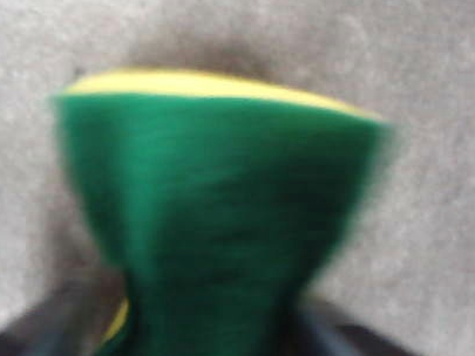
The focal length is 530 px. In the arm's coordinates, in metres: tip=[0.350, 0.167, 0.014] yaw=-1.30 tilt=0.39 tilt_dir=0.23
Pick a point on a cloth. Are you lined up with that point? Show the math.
Cloth: at (217, 255)
Where the gripper would land: (184, 281)
Offset right in the image ≈ 0.007 m
Offset up in the image ≈ 0.010 m
Image right, in the arm's axes = (cos(yaw), sin(yaw)) = (cos(-1.30), sin(-1.30)) = (0.267, -0.964)
Image up, in the arm's axes = (-sin(yaw), cos(yaw)) = (0.964, 0.267)
Move = offset right · image right + offset up · image up = 0.007 · (0.267, -0.964) + 0.010 · (0.964, 0.267) = (0.012, -0.004) m
New position = tip + move = (0.350, 0.167) + (0.012, -0.004) = (0.362, 0.163) m
Length of the move = √(0.012² + (-0.004)²) = 0.013 m
Lined up (within 0.02 m)? 0.013 < 0.02, so yes
